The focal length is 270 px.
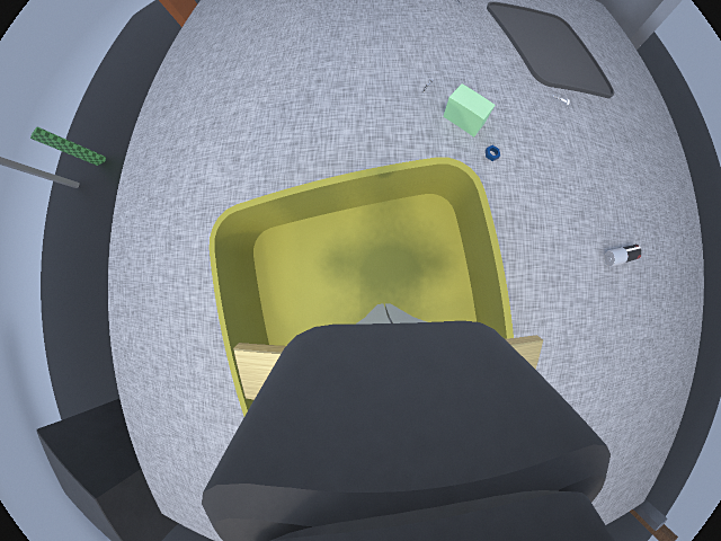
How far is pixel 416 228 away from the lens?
26.8 cm

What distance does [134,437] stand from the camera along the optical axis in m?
0.304

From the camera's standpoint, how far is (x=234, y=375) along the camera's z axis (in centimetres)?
20.3

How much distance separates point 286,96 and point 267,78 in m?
0.059

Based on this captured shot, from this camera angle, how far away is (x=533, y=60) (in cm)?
25.9

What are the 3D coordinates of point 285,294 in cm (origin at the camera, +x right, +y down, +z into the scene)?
(-8.1, 2.6, 27.9)

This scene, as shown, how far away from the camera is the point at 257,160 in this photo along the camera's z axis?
29.4cm

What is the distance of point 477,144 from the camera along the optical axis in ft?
0.877

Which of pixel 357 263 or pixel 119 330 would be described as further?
pixel 119 330

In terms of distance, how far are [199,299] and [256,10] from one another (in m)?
0.554

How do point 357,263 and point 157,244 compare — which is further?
point 157,244

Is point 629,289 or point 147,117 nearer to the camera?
point 629,289

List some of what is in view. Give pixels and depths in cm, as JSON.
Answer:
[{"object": "tray", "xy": [550, 52], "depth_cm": 25.6}, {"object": "battery", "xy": [622, 255], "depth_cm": 22.1}, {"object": "nut", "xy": [493, 150], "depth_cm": 26.2}, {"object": "block", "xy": [468, 109], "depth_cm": 23.2}, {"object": "bin", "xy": [358, 255], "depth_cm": 27.2}]

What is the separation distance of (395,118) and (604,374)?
43.7cm

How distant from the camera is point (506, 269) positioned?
25.9cm

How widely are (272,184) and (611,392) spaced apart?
0.543 m

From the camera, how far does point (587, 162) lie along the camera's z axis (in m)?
0.250

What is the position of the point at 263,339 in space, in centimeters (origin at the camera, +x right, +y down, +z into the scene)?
(-10.5, 7.5, 26.7)
